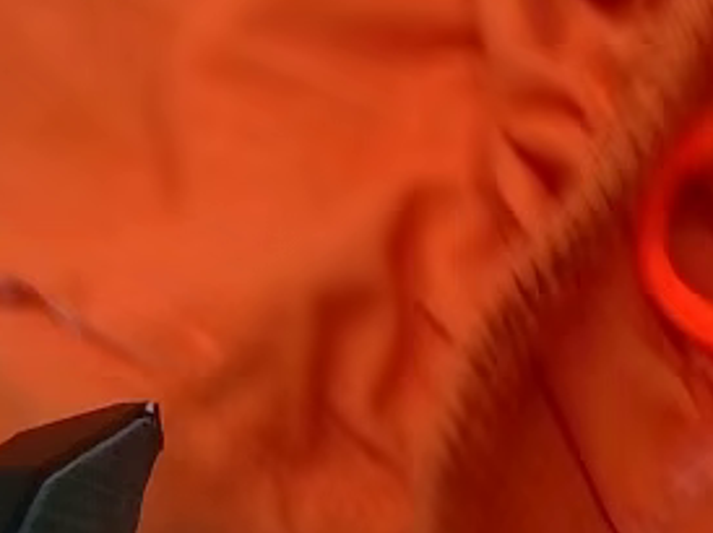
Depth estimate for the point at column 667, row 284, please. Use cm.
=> 11.1 cm
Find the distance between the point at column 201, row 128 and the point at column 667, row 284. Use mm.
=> 64 mm
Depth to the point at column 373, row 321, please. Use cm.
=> 12.0 cm
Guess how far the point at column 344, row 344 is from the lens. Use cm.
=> 11.9 cm
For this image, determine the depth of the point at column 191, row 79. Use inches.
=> 5.6 in
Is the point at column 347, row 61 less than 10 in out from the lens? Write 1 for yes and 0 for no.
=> 1
